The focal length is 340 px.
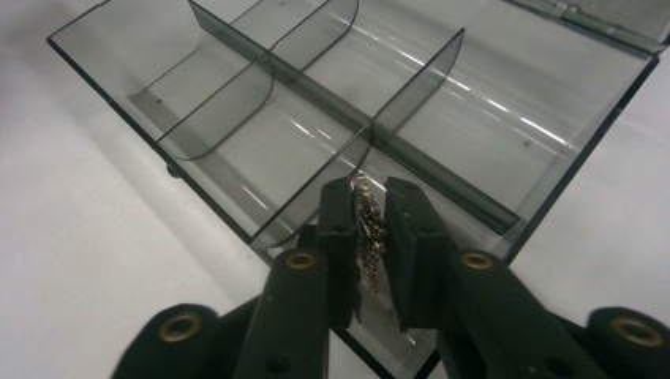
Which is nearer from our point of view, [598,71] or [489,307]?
[489,307]

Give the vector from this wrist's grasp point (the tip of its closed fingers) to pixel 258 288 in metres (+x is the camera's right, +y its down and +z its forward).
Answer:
(-0.038, 0.031, 0.018)

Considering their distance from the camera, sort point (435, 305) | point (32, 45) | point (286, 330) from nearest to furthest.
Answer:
point (286, 330)
point (435, 305)
point (32, 45)

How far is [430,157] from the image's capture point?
14.5cm

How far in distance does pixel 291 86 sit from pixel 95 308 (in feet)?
0.408

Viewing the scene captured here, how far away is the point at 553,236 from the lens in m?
0.126

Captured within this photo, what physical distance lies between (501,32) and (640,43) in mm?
73

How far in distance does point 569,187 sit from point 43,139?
0.805 ft

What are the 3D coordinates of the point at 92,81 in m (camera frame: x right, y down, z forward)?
(-0.088, -0.039, 0.124)

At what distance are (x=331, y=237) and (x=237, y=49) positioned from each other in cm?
13.9

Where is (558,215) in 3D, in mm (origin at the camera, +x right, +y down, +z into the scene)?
(85, 10, 129)

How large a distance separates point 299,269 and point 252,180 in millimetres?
90

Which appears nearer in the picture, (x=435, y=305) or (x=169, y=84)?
(x=435, y=305)

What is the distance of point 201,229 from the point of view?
144 mm

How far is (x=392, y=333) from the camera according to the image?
0.118 metres

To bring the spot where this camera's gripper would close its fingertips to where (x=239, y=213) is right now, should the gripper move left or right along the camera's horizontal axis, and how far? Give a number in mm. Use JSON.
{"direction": "left", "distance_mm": 49}

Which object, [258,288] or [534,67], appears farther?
[534,67]

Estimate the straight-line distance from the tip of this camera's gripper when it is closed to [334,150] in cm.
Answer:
4.6

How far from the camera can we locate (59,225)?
0.152m

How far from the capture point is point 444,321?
69 mm

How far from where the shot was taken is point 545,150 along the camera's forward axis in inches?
5.51

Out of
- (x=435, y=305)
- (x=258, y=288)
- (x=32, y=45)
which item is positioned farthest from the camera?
(x=32, y=45)

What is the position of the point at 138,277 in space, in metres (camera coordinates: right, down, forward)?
(-0.079, 0.036, 0.138)

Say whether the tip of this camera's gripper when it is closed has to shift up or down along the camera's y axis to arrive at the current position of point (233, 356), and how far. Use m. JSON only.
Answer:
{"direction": "down", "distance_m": 0.021}

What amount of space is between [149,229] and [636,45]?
7.35 inches

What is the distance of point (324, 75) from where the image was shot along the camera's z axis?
17.0 centimetres

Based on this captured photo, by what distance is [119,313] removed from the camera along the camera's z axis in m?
0.133
